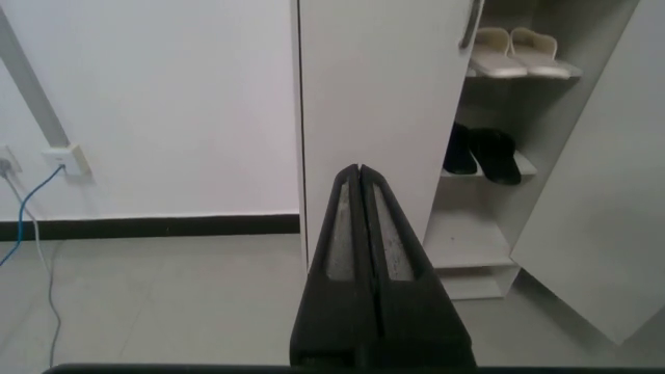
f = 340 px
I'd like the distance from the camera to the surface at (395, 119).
The surface at (395, 119) is at a depth of 48.0 centimetres.
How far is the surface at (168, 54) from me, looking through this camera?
The scene depth at the surface at (168, 54) is 64.1 centimetres.
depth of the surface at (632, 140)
The surface at (632, 140) appears at a camera distance of 47.3 centimetres.
